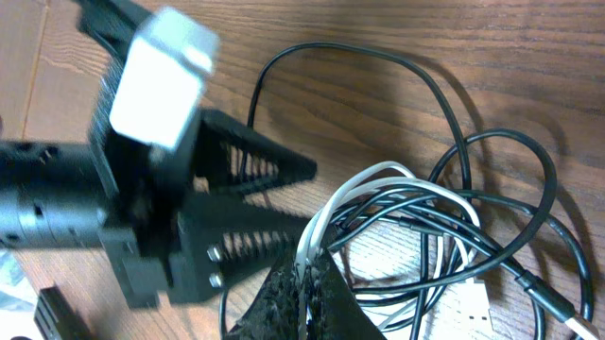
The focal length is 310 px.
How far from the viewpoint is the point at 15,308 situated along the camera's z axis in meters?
0.841

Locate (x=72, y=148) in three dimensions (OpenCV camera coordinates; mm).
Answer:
(-115, -10, 154)

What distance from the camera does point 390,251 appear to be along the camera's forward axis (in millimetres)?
213

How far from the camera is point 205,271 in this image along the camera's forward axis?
139 mm

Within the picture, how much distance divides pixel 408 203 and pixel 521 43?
0.116 meters

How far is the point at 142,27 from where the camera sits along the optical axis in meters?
0.108

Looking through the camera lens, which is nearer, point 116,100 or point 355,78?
point 116,100

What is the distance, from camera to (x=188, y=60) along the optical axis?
0.105 m

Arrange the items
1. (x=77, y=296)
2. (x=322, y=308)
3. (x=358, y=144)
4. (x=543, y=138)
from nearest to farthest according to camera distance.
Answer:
1. (x=322, y=308)
2. (x=543, y=138)
3. (x=358, y=144)
4. (x=77, y=296)

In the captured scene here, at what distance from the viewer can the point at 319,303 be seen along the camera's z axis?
0.072 meters

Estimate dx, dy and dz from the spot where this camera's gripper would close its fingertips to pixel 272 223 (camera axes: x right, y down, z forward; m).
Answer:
(-0.013, -0.009, 0.051)

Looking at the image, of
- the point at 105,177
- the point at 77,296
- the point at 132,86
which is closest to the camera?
the point at 132,86

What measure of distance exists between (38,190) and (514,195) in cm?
24.4

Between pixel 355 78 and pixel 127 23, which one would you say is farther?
pixel 355 78

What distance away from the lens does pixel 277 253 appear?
0.162 meters

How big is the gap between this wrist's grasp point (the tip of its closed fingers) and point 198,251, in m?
0.055

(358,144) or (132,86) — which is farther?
(358,144)

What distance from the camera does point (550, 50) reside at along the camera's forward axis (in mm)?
170

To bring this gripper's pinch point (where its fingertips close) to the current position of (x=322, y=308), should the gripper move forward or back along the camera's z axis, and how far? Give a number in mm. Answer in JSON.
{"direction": "back", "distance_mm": 29}

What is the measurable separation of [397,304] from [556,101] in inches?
5.99

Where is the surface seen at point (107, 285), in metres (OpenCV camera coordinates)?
(-0.279, 0.171, 0.441)

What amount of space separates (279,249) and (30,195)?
4.57 inches

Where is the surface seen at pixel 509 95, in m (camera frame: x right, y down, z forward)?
(0.124, -0.043, 0.180)

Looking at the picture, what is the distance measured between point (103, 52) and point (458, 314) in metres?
0.603

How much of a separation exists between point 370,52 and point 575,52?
0.119 metres

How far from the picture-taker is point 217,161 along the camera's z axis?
192mm

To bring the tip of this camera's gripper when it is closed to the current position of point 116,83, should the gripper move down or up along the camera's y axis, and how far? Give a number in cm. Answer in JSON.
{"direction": "up", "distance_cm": 6.5}
